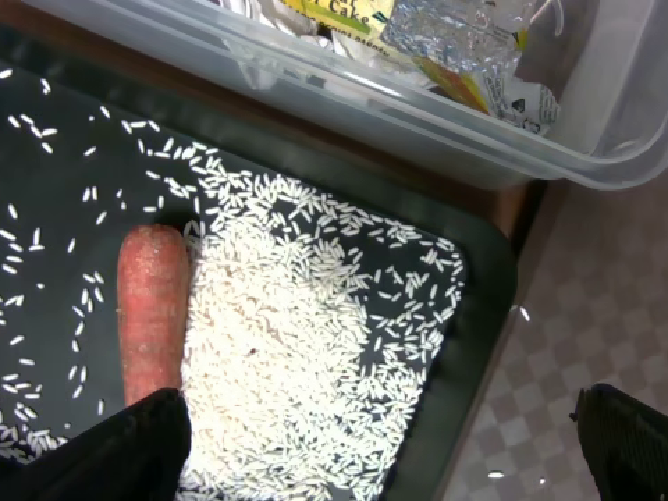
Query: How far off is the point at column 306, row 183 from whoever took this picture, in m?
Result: 0.212 m.
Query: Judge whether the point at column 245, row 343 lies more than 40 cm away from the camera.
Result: No.
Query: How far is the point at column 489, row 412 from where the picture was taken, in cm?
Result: 20.5 cm.
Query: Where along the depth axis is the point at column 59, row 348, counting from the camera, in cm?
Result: 21.6 cm.
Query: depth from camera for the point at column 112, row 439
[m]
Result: 0.079 m.
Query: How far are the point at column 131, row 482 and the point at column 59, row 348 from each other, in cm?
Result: 15.7 cm.
